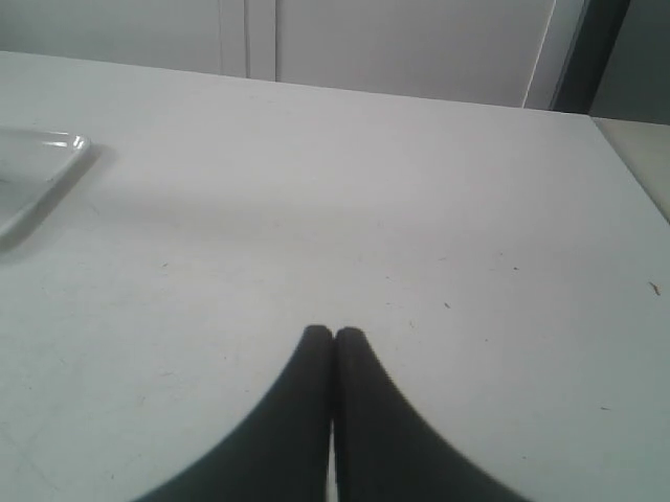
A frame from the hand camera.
range to the surface at <545, 217> = 48.7 cm.
the surface at <445, 44> z distance from camera = 110.1 cm.
lens-to-surface at <109, 428> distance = 28.0 cm.
the surface at <312, 305> distance from lens = 36.6 cm.
the surface at <664, 113> z distance from camera = 90.3 cm.
the surface at <39, 340> range from camera = 32.5 cm.
